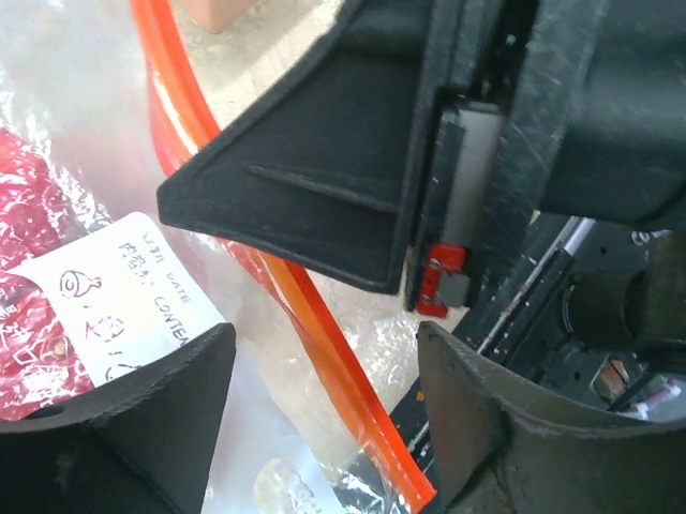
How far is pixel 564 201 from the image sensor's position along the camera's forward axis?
0.314 feet

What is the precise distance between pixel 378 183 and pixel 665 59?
0.202 ft

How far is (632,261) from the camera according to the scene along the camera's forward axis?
36.4cm

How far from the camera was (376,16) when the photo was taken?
3.39 inches

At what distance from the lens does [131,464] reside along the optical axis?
0.074 m

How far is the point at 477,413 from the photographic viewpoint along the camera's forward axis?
82mm

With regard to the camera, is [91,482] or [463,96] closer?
[91,482]

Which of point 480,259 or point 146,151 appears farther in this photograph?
point 146,151

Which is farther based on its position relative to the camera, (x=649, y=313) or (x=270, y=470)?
(x=270, y=470)

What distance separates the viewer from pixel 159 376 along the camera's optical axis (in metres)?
0.094

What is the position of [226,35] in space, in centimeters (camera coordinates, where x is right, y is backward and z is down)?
(-8.9, -30.1, -16.4)

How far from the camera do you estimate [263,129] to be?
4.28 inches

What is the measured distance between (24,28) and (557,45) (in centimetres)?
33.3

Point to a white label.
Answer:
(123, 295)

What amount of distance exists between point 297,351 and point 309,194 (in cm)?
19.5

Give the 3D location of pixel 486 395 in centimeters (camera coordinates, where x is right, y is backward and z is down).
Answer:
(2.7, -8.2, 2.7)

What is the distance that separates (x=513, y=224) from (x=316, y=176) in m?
0.051

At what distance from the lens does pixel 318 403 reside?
28.9cm
